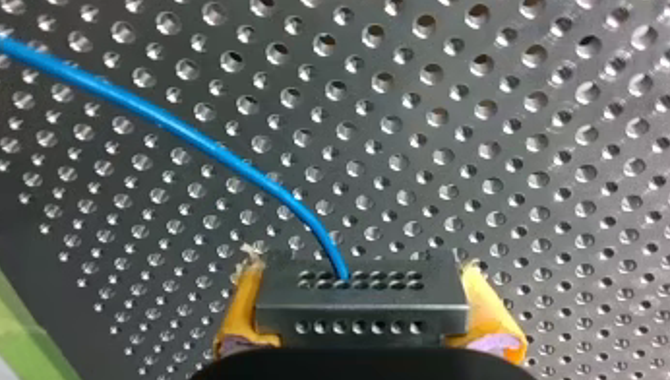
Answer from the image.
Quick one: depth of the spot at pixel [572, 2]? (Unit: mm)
217mm.
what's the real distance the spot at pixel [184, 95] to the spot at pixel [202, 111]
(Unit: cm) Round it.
1cm.
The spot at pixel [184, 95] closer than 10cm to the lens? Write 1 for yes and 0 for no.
0
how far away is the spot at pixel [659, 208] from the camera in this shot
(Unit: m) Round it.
0.27m.
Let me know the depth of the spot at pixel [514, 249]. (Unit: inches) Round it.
11in.
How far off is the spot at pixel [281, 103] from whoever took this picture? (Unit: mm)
255mm.
